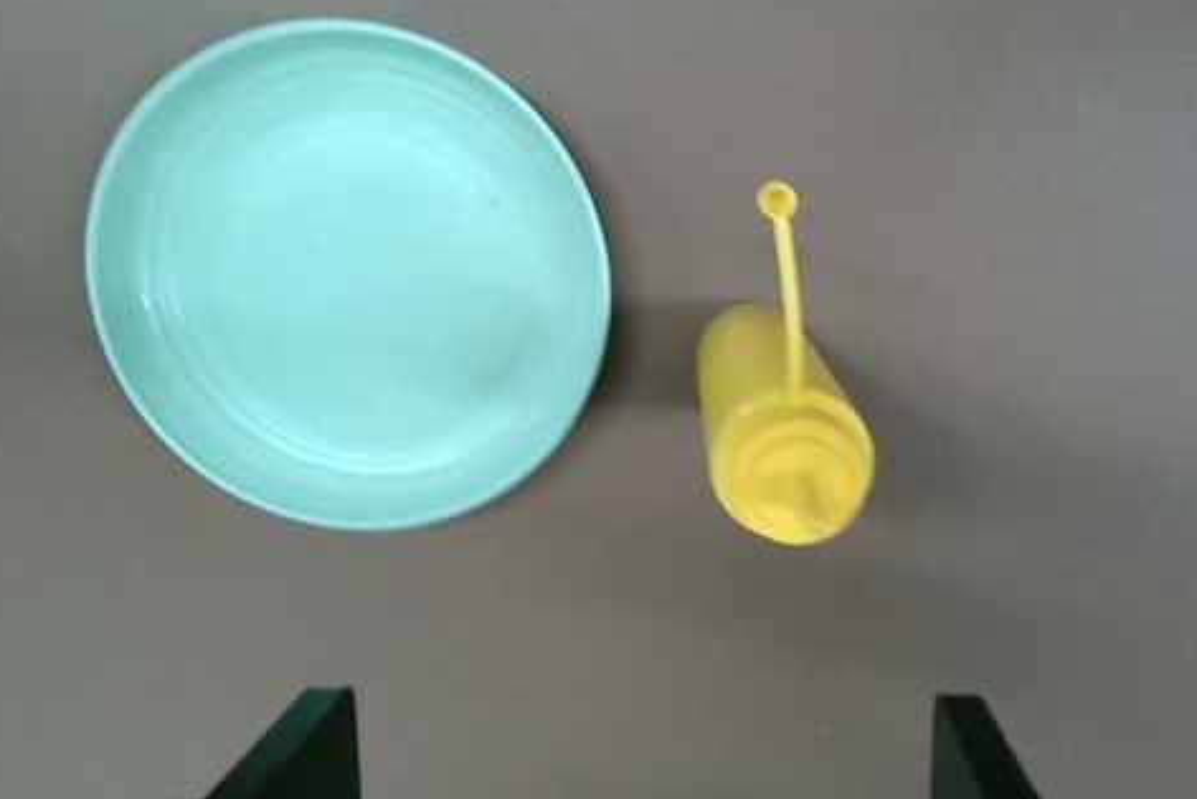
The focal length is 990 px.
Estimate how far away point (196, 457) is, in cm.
39.1
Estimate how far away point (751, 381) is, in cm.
30.4
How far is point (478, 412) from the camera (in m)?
0.412
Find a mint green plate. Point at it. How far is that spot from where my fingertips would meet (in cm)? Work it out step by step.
Where the fingertips would meet: at (654, 717), depth ~ 16.4 cm
Mint green plate: at (348, 280), depth ~ 39.9 cm
Ahead = object depth - fingertip depth = 39.9 - 16.4 = 23.5 cm
Right of the fingertips ~ -14.0 cm
Down from the fingertips ~ -9.2 cm
Distance = sqrt(ahead**2 + right**2 + down**2) = sqrt(23.5**2 + (-14.0)**2 + (-9.2)**2) = 28.9 cm
